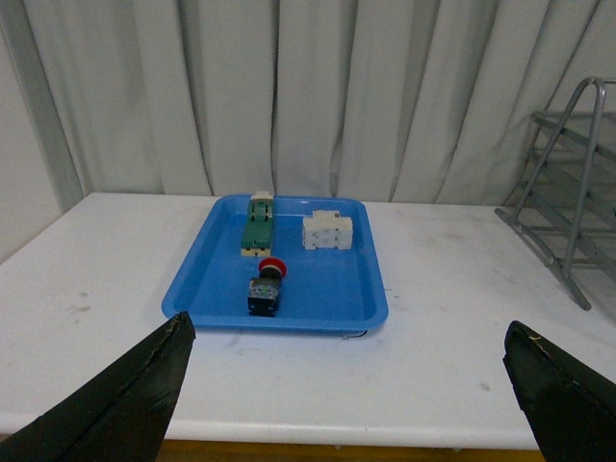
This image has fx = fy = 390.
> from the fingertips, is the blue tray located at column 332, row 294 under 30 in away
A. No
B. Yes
B. Yes
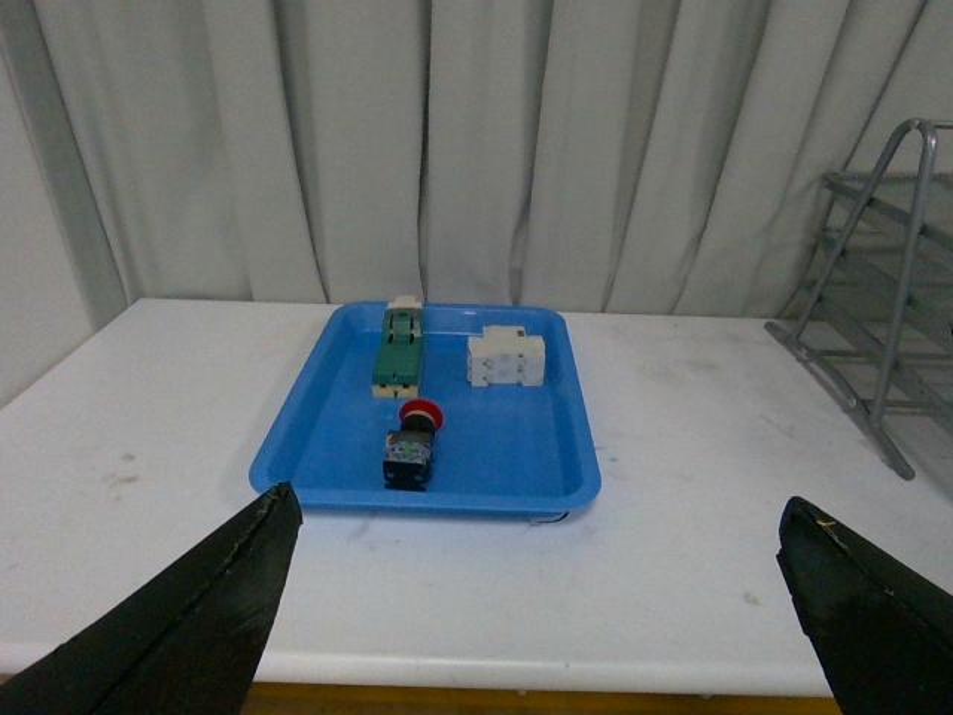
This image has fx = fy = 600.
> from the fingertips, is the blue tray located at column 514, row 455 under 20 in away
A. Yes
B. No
A. Yes
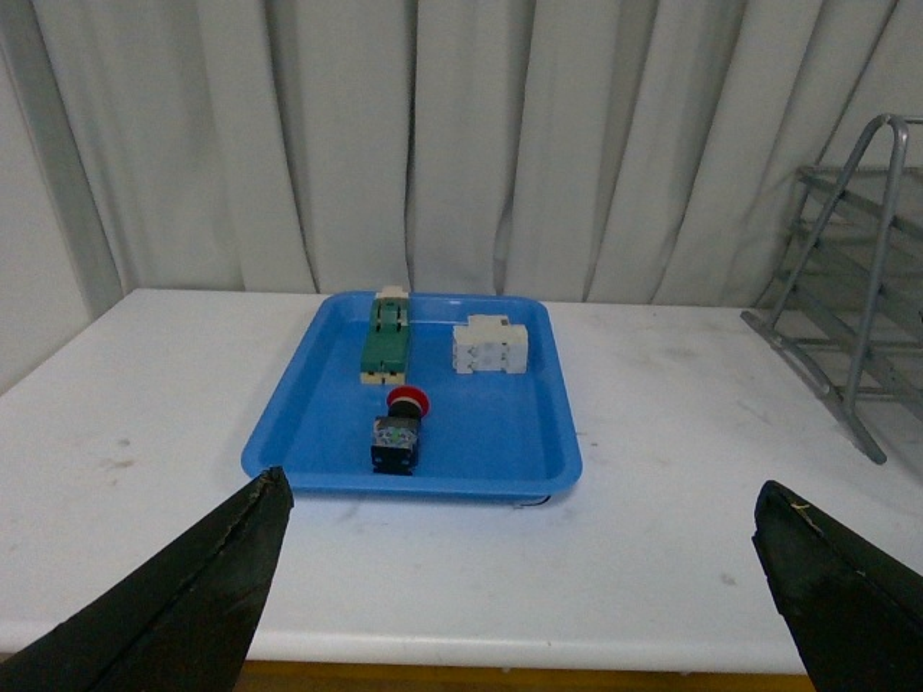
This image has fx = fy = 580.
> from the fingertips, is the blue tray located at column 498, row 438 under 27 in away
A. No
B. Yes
B. Yes
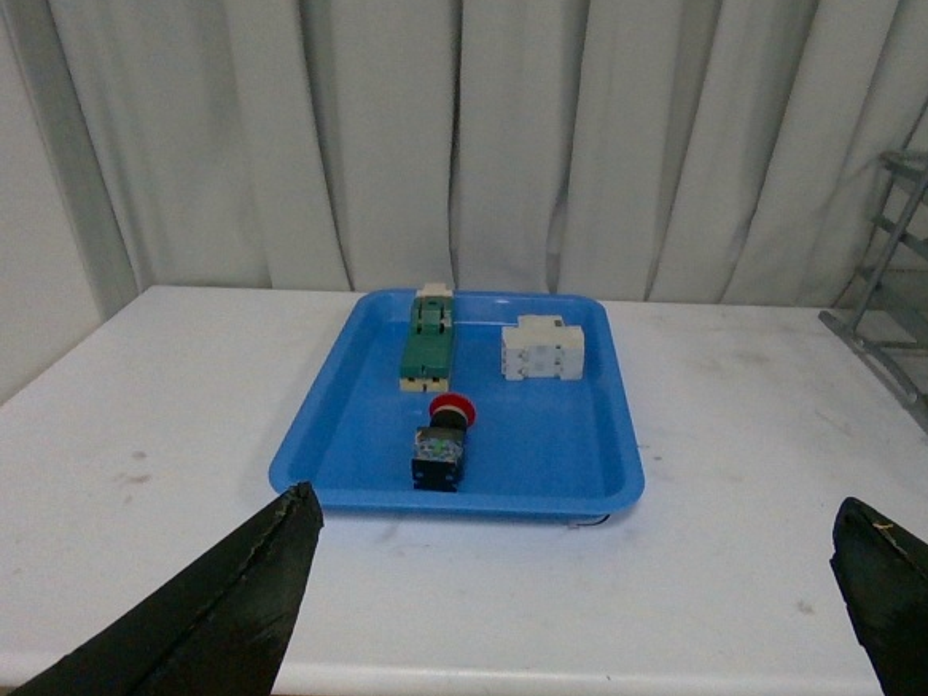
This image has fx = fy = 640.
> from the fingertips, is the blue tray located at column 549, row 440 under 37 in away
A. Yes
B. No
A. Yes
